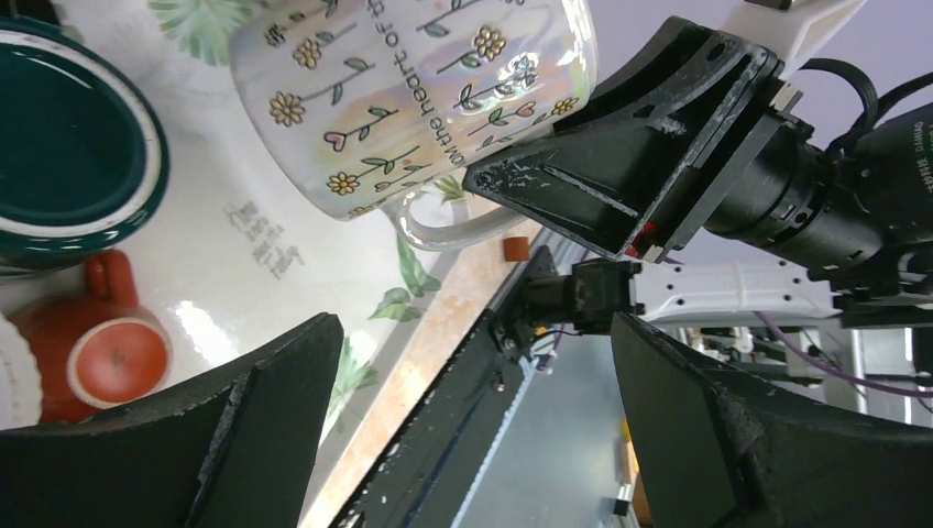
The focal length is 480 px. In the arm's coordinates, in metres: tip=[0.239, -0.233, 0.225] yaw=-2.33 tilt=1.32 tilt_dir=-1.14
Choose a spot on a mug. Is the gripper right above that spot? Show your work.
Mug: at (393, 88)
Going straight down, the gripper lands at: (171, 349)
Offset right in the image: about -0.027 m, ignoring height (the point only appears right of the landing spot because of the viewpoint)
Offset up in the image: about 0.075 m
Image right, in the arm's axes = (cos(yaw), sin(yaw)) = (cos(-2.33), sin(-2.33)) = (-0.688, -0.725)
Image up, in the arm's axes = (-sin(yaw), cos(yaw)) = (0.725, -0.688)
Move = offset right * image right + offset up * image up = -0.027 * (-0.688, -0.725) + 0.075 * (0.725, -0.688) = (0.073, -0.032) m
New position = tip + move = (0.239, -0.233) + (0.073, -0.032) = (0.312, -0.265) m
Length of the move = sqrt(0.073^2 + (-0.032)^2) = 0.080 m
Lined up (within 0.02 m)? 0.080 >= 0.02, so no
